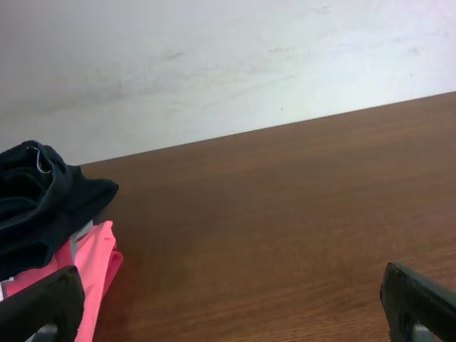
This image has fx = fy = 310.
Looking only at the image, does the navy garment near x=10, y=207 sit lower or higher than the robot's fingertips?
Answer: higher
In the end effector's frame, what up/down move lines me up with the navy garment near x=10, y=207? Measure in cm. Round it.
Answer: down by 5 cm
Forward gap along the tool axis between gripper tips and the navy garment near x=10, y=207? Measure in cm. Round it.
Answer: about 12 cm
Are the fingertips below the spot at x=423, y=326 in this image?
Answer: no
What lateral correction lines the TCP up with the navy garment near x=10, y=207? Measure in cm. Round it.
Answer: left by 16 cm
